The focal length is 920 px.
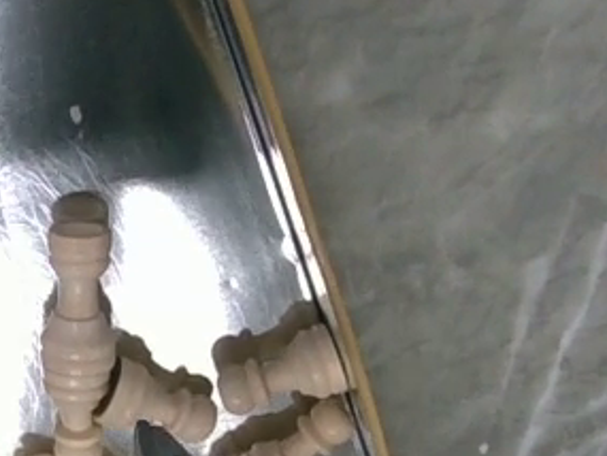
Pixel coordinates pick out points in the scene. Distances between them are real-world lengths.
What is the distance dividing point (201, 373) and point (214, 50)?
0.075 m

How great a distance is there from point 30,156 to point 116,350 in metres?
0.047

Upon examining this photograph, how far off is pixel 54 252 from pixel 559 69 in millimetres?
111

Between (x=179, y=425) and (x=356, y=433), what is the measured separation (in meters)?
0.045

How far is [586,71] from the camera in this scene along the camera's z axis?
0.215 metres

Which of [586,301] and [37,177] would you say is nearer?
[37,177]

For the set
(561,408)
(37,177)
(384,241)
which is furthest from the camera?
(561,408)

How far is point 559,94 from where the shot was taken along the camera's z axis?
0.215 metres

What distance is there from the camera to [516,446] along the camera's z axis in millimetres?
246

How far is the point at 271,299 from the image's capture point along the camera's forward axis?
0.216 m

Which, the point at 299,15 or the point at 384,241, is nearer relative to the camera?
the point at 299,15

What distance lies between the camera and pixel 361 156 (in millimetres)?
210

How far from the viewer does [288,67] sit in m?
0.200

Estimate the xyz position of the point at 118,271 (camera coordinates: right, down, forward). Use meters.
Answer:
(-0.042, 0.010, 0.205)

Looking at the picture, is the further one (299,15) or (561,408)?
(561,408)

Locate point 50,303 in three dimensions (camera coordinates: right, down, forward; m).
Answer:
(-0.057, 0.017, 0.204)

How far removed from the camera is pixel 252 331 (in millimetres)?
217

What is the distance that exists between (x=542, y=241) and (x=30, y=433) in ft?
0.414

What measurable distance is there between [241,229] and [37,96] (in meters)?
0.053

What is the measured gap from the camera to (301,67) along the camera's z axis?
0.201m

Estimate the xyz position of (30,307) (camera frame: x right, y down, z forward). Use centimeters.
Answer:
(-6.2, 1.8, 20.4)

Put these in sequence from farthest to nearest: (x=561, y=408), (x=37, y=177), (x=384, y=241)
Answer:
(x=561, y=408), (x=384, y=241), (x=37, y=177)

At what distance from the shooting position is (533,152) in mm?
219
